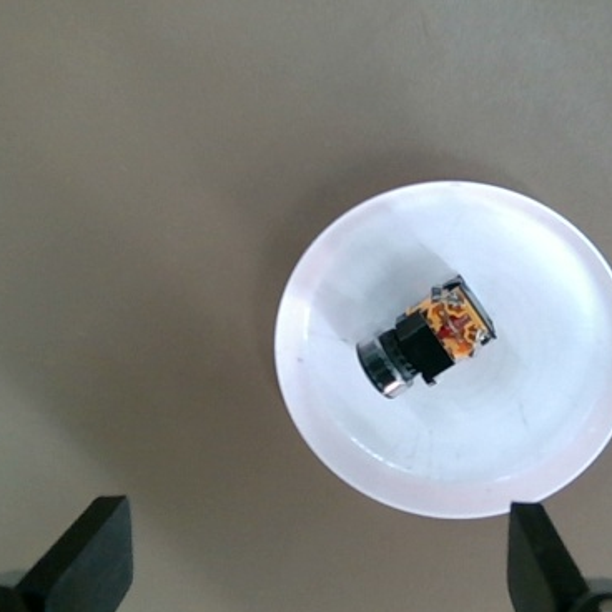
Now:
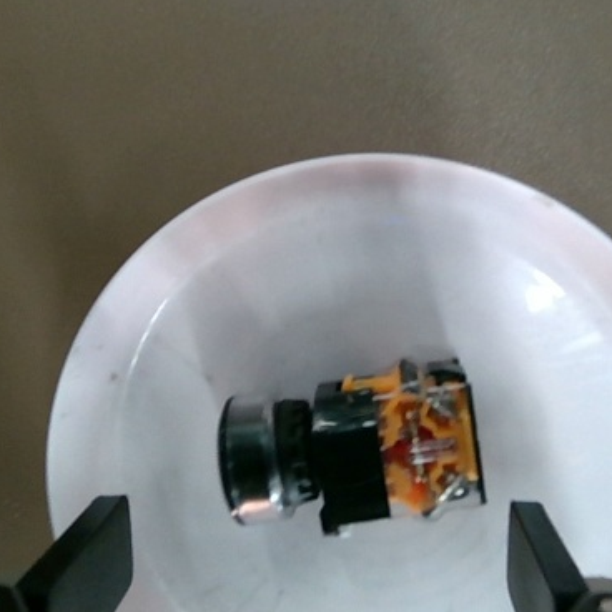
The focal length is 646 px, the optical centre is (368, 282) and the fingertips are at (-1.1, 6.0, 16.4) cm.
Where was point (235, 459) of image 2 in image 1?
[373, 371]
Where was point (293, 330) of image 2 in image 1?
[373, 296]
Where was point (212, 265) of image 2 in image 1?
[320, 284]
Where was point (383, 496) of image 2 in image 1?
[446, 355]
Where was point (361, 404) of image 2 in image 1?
[417, 318]
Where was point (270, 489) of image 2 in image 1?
[395, 376]
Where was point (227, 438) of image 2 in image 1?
[364, 362]
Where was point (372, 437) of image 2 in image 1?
[427, 330]
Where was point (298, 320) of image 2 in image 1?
[373, 291]
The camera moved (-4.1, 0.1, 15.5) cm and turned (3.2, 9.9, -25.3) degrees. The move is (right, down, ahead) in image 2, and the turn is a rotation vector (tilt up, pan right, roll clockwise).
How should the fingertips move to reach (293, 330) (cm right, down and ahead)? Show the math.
In image 1: (373, 296)
Lens distortion: small
Without the rotation = (373, 296) rotated by (-3.2, -9.9, 25.3) degrees = (249, 308)
Shift in x = 249 - 293 = -44 px
Pixels from centre = 249 - 368 = -119 px
Depth = (focal length * move right - pixels from centre * move ahead) / shift = (646 * (-4.1) - (-119) * 15.5) / (-44) = (-2648.6 - (-1844.5)) / (-44) = -804.1 / (-44) = 18.3 cm
Right of the camera = (x - centre x) * depth / focal length = (293 - 368) * 18.3 / 646 = -2.1 cm
Down from the camera = (y - centre y) * depth / focal length = (330 - 282) * 18.3 / 646 = 1.4 cm
Offset = (right, down, depth) - fingertips = (-2.1, 1.4, 18.3) - (-1.1, 6.0, 16.4) = (-1.0, -4.6, 1.9) cm
Between the fingers? no
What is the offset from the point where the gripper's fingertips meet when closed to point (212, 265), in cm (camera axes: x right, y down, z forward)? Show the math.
In image 1: (320, 284)
Lens distortion: small
Without the rotation = (320, 284) rotated by (-3.2, -9.9, 25.3) degrees = (205, 273)
Shift in y = 273 - 265 = 8 px, too small to triangulate
Depth ≈ 18.1 cm
Right of the camera = (x - centre x) * depth / focal length = (212 - 368) * 18.1 / 646 = -4.4 cm
Down from the camera = (y - centre y) * depth / focal length = (265 - 282) * 18.1 / 646 = -0.5 cm
Offset = (right, down, depth) - fingertips = (-4.4, -0.5, 18.1) - (-1.1, 6.0, 16.4) = (-3.3, -6.5, 1.7) cm
Between the fingers? no
